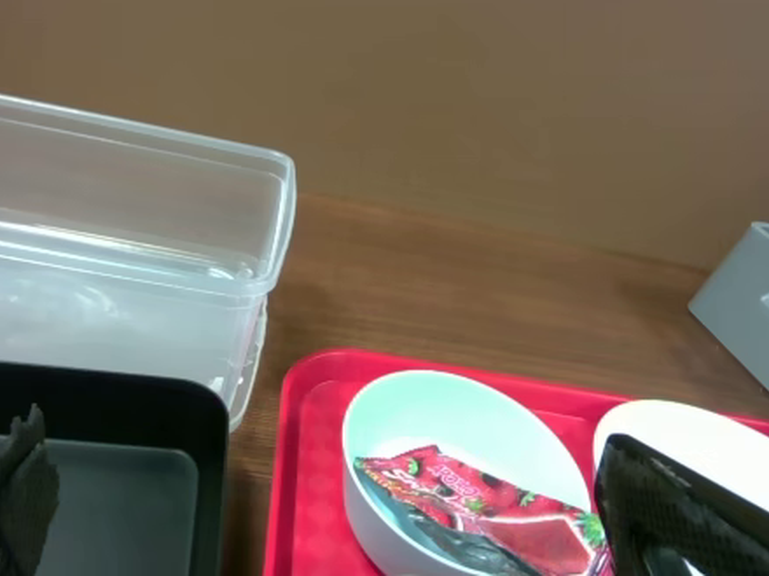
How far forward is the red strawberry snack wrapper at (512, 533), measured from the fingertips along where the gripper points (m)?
0.10 m.

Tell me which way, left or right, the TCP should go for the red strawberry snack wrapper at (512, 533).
Right.

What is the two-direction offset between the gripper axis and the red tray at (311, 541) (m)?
0.01 m left; 0.16 m down.

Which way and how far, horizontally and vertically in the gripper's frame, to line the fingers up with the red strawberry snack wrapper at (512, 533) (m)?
0.08 m right; 0.14 m down.

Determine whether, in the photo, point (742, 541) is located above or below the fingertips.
Below.

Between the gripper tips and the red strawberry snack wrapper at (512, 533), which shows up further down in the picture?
The red strawberry snack wrapper at (512, 533).

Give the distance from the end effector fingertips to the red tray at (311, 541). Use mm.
199 mm.

